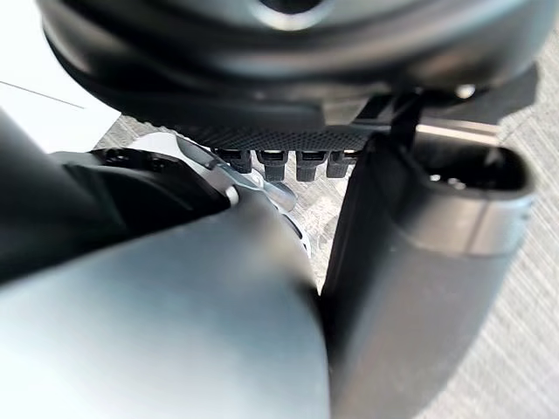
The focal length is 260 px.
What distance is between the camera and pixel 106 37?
0.042 meters

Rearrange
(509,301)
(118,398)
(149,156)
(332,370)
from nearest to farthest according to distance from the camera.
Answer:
(118,398), (332,370), (149,156), (509,301)

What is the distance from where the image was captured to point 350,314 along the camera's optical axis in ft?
0.188

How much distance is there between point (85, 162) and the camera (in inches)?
2.78

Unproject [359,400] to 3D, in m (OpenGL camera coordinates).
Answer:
(0.016, -0.042, -0.062)

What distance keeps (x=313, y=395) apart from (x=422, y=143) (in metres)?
0.059

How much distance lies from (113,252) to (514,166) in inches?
2.65

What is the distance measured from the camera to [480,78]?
0.044 meters

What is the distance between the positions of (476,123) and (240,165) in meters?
0.104

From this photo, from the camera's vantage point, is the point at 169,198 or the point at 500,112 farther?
the point at 169,198

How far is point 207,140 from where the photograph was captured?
0.080 metres

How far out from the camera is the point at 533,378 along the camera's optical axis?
1.966ft

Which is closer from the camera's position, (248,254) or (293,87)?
(293,87)

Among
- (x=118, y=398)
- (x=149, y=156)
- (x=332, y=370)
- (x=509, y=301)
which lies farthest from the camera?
(x=509, y=301)

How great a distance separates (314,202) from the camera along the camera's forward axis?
0.591m

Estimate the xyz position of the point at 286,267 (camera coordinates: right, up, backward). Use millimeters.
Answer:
(-2, -14, -82)

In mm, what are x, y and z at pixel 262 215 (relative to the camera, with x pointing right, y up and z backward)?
(-12, 4, -105)

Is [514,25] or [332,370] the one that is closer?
[514,25]

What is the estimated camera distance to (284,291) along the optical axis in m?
0.072

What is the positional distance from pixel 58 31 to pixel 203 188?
0.048m

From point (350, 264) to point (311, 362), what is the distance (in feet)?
0.085

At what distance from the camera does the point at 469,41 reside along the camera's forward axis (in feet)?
0.129

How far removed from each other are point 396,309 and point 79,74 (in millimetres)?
77
